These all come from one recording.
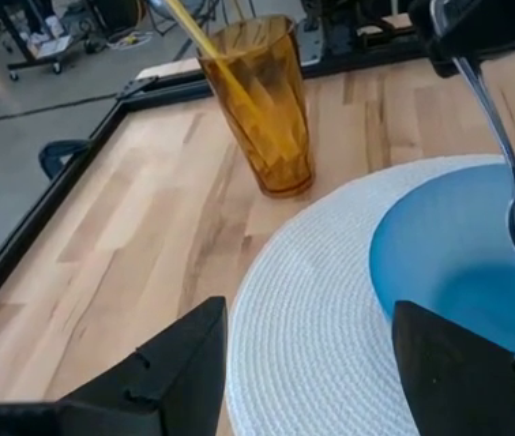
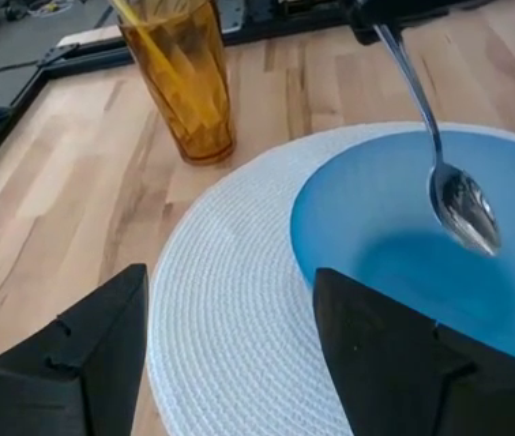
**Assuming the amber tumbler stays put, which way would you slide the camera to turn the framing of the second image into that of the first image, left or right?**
left

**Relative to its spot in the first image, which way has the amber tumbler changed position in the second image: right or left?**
left

